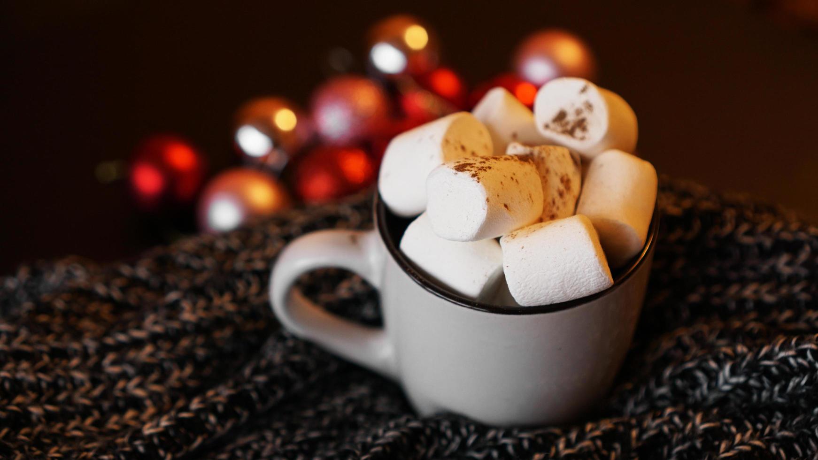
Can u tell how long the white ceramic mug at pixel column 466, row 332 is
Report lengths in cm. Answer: Maybe 11.3 centimeters.
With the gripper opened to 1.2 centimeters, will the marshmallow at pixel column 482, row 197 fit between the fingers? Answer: no
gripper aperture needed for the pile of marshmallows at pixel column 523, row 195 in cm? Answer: Something like 8.1 centimeters.
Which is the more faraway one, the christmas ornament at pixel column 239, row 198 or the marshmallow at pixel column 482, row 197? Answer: My answer is the christmas ornament.
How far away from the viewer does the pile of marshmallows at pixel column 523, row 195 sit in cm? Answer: I'd say 33.2 centimeters.
